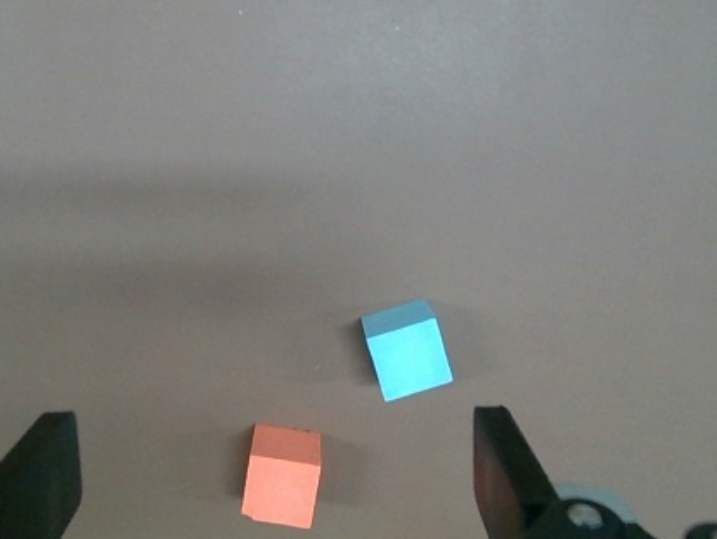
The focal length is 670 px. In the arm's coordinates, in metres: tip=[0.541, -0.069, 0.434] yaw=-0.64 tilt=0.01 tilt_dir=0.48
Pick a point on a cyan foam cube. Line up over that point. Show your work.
Cyan foam cube: at (406, 342)
Where the gripper would land: (303, 189)
Error right in the picture ≈ 0.085 m
Error up in the picture ≈ -0.122 m
Picture right, in the arm's axes = (cos(yaw), sin(yaw)) = (cos(-0.64), sin(-0.64)) = (0.802, -0.597)
Picture up, in the arm's axes = (-sin(yaw), cos(yaw)) = (0.597, 0.802)
Move = error right * picture right + error up * picture up = 0.085 * (0.802, -0.597) + (-0.122) * (0.597, 0.802) = (-0.005, -0.149) m
Target = tip + move = (0.541, -0.069) + (-0.005, -0.149) = (0.536, -0.218) m
Distance to move = sqrt((-0.005)^2 + (-0.149)^2) = 0.149 m
Lined up before moving (within 0.02 m)? 0.149 >= 0.02, so no
